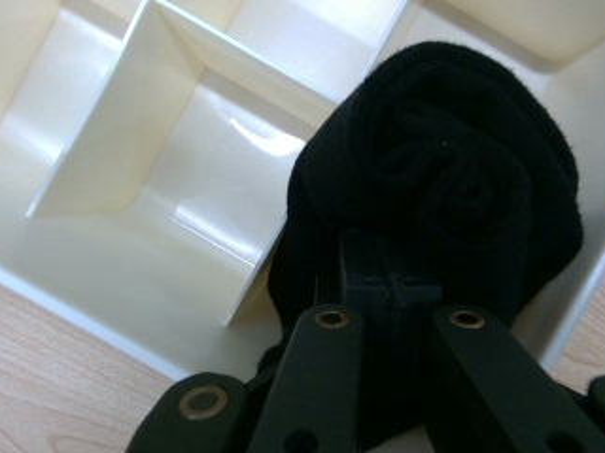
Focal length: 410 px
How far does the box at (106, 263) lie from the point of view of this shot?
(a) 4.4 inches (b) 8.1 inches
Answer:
(a)
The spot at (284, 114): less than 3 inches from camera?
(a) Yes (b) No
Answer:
(b)
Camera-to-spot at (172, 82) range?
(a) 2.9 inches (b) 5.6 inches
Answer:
(b)
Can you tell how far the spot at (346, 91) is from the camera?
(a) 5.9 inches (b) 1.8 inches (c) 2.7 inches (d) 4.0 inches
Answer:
(a)
